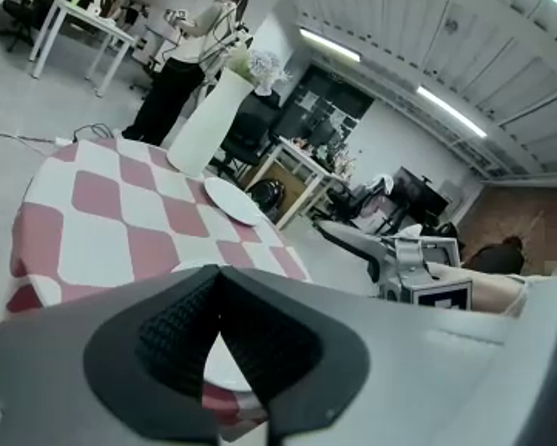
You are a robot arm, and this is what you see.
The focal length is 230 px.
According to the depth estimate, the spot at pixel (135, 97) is 237 cm from the camera.
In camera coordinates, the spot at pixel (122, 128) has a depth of 165 cm.
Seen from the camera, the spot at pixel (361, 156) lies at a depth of 483 cm.
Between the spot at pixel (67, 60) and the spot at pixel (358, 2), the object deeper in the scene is the spot at pixel (358, 2).
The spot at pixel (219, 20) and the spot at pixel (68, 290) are 175 cm apart.
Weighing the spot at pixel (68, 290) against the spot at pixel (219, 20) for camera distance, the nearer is the spot at pixel (68, 290).
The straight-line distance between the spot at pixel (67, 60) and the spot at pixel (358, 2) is 401 cm.
